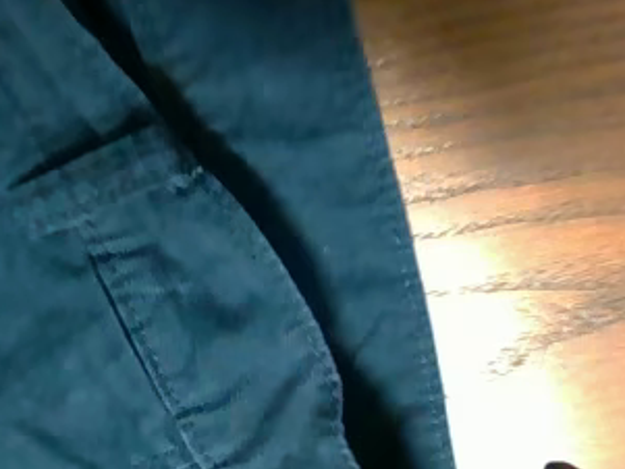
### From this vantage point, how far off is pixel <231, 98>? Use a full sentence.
The distance from the camera to pixel <231, 98> is 0.135 metres.

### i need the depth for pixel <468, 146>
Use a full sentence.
In camera coordinates, pixel <468, 146> has a depth of 0.138 metres.

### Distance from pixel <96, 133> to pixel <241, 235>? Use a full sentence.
The distance of pixel <241, 235> from pixel <96, 133> is about 0.037 metres.

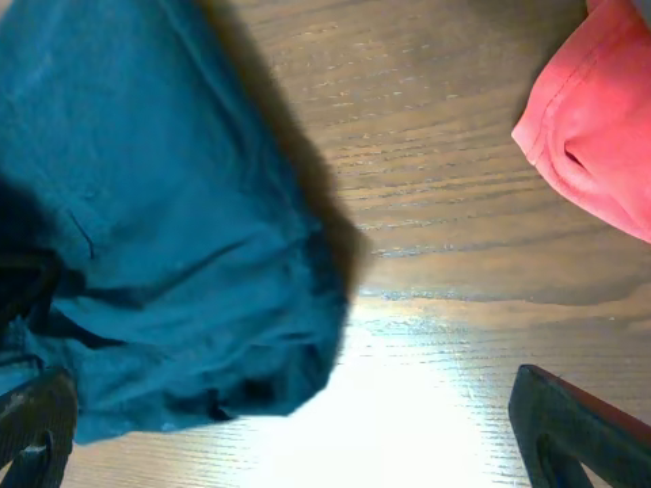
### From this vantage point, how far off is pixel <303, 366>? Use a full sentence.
The distance from the camera to pixel <303, 366> is 0.280 metres.

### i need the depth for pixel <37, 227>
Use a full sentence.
In camera coordinates, pixel <37, 227> has a depth of 0.319 metres.

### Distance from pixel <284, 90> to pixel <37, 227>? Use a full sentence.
The distance of pixel <37, 227> from pixel <284, 90> is about 0.216 metres.

